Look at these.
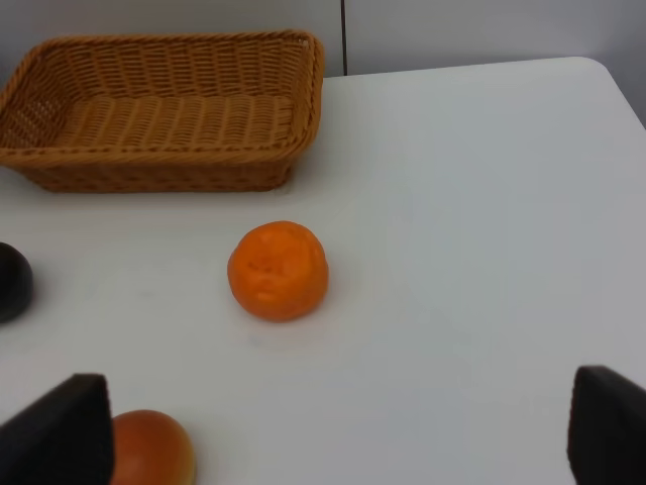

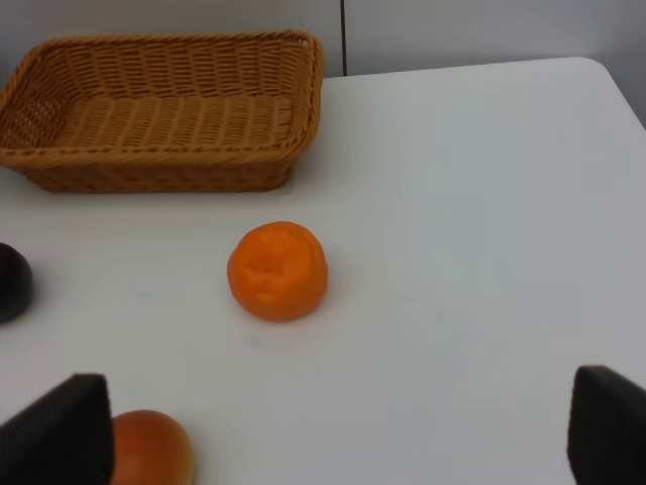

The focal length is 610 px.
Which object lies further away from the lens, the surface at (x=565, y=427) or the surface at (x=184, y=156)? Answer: The surface at (x=184, y=156)
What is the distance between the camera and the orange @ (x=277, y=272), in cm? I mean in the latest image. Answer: Roughly 41.8 centimeters
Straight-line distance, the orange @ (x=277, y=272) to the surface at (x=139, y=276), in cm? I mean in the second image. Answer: Roughly 13.9 centimeters
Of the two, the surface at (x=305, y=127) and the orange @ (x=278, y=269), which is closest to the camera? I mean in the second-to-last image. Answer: The orange @ (x=278, y=269)
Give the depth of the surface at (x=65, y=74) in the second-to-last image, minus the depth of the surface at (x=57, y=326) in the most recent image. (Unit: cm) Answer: 18.5 centimeters
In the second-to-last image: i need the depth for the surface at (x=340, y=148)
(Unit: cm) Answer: Roughly 58.5 centimeters
